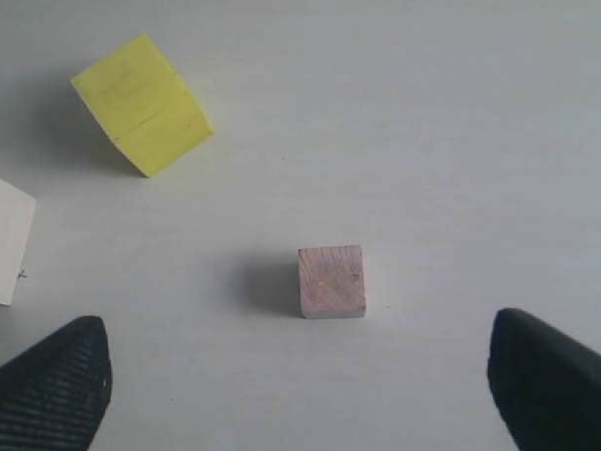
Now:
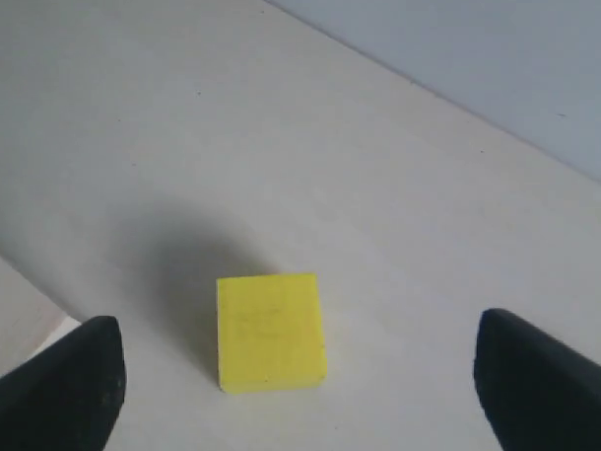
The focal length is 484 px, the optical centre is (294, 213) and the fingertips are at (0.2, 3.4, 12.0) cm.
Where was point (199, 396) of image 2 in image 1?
[128, 191]
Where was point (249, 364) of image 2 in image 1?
[128, 117]
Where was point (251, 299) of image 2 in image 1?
[105, 76]
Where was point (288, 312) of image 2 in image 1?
[137, 69]
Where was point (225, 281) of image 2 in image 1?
[78, 77]
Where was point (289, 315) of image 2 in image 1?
[140, 70]
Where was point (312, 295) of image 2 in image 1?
[151, 46]
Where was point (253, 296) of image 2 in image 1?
[105, 74]
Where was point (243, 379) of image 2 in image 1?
[129, 128]
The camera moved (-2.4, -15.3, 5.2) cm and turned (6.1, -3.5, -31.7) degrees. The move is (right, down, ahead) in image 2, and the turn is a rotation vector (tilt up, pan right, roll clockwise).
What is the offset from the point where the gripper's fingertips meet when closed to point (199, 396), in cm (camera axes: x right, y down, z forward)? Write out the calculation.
Same point in image 1: (128, 191)
Lens distortion: small
Corrected for the turn = (128, 191) rotated by (-6.1, 3.5, 31.7) degrees = (182, 166)
Shift in y = 166 - 396 = -230 px
Pixels from centre = 166 - 213 = -47 px
Depth = (focal length * move down - pixels from centre * move ahead) / shift = (484 * (-15.3) - (-47) * 5.2) / (-230) = (-7405.2 - (-244.4)) / (-230) = -7160.8 / (-230) = 31.1 cm
Right of the camera = (x - centre x) * depth / focal length = (199 - 294) * 31.1 / 484 = -6.1 cm
Down from the camera = (y - centre y) * depth / focal length = (396 - 213) * 31.1 / 484 = 11.8 cm
From the fingertips = (right, down, depth) - fingertips = (-6.1, 11.8, 31.1) - (0.2, 3.4, 12.0) = (-6.3, 8.4, 19.1) cm
Is that point where the fingertips would close? no
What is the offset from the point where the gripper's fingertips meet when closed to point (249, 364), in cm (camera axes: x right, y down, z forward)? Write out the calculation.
Same point in image 1: (128, 117)
Lens distortion: small
Corrected for the turn = (128, 117) rotated by (-6.1, 3.5, 31.7) degrees = (221, 106)
Shift in y = 106 - 364 = -258 px
Pixels from centre = 106 - 213 = -107 px
Depth = (focal length * move down - pixels from centre * move ahead) / shift = (484 * (-15.3) - (-107) * 5.2) / (-258) = (-7405.2 - (-556.4)) / (-258) = -6848.8 / (-258) = 26.5 cm
Right of the camera = (x - centre x) * depth / focal length = (249 - 294) * 26.5 / 484 = -2.5 cm
Down from the camera = (y - centre y) * depth / focal length = (364 - 213) * 26.5 / 484 = 8.3 cm
From the fingertips = (right, down, depth) - fingertips = (-2.5, 8.3, 26.5) - (0.2, 3.4, 12.0) = (-2.7, 4.9, 14.5) cm
Is that point where the fingertips would close? no
